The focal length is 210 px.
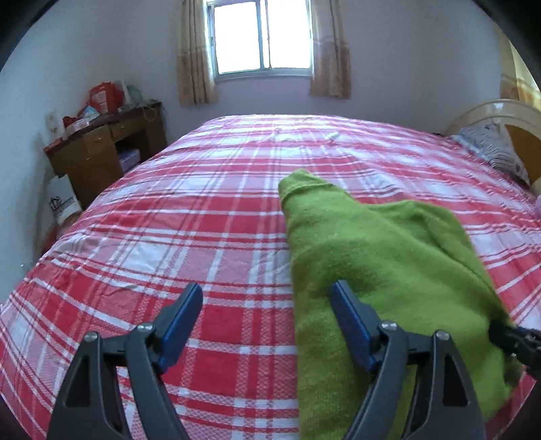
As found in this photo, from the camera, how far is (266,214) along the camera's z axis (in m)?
0.260

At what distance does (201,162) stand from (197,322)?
0.368 meters

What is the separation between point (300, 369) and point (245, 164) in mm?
377

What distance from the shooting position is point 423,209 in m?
0.188

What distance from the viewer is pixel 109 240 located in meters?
0.223

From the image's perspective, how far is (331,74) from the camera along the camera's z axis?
1.366 metres

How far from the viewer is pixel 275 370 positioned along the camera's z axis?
0.376 feet

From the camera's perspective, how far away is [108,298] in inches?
6.10

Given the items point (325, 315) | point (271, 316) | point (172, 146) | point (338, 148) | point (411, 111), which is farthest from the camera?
point (411, 111)

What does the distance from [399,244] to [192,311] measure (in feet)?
0.505

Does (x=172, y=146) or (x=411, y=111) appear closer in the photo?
(x=172, y=146)

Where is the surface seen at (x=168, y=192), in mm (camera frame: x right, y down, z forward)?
(-161, -64, 319)

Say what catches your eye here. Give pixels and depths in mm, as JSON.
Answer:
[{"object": "red plaid bed", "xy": [202, 237], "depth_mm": 226}]

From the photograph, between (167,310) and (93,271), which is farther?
(93,271)

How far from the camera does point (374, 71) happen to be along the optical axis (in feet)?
4.272

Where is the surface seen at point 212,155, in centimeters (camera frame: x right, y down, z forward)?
(-12.2, -17.7, 46.1)

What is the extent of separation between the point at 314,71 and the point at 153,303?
79.23 inches

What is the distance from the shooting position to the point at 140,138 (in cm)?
158.1
